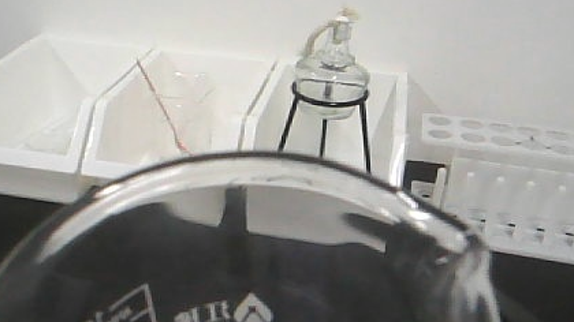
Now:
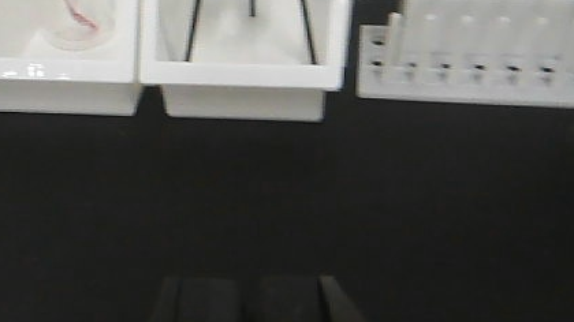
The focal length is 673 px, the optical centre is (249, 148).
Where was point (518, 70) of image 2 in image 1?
[544, 231]
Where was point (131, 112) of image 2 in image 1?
[217, 222]
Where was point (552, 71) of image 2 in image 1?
[573, 235]
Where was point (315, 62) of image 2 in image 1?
hidden
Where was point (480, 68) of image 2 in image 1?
[511, 226]
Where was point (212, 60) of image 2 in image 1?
hidden
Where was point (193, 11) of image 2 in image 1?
[277, 149]
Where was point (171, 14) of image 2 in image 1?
[261, 148]
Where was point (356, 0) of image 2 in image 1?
[406, 162]
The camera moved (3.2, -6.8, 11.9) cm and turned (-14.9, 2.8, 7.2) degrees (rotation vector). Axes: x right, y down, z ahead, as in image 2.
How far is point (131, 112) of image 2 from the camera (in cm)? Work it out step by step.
Same point in image 1: (217, 222)
Lens distortion: small
With the camera's turn undone = (217, 222) rotated by (14.9, -2.8, -7.2) degrees = (182, 52)
Shift in y = 52 - 112 = -60 px
Pixels from centre = 52 - 148 = -96 px
Depth = (focal length × move down - pixels from centre × move ahead) / shift = (673 × (-6.8) - (-96) × 11.9) / (-60) = (-4576.4 - (-1142.4)) / (-60) = -3434 / (-60) = 57.2 cm
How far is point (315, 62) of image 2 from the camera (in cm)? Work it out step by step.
Same point in image 1: hidden, so can't triangulate
Estimated depth ≈ 59.0 cm
